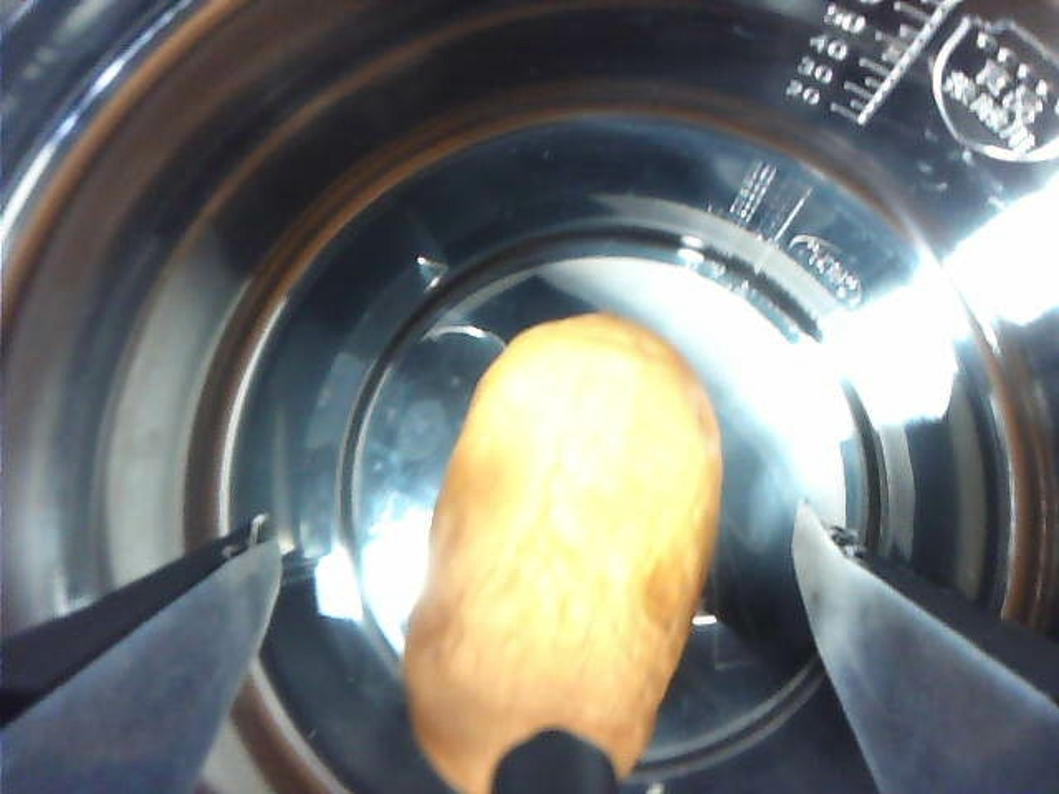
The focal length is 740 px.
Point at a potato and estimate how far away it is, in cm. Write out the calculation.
Location: (575, 528)
Opposite edges: (432, 524), (697, 598)
Size in pixels = √((697 - 432)² + (598 - 524)²) = 275 px
Real size ≈ 4.3 cm
Distance = focal length × real size / size in pixels = 740 × 4.3 / 275 = 11.6 cm
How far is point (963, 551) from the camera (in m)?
0.163
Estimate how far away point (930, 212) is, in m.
0.149
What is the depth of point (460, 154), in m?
0.169
